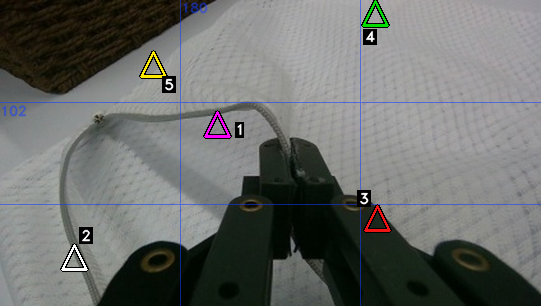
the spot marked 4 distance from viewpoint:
26.3 cm
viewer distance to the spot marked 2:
13.6 cm
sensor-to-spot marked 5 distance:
24.4 cm
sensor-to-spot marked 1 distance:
17.8 cm
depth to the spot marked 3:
6.6 cm
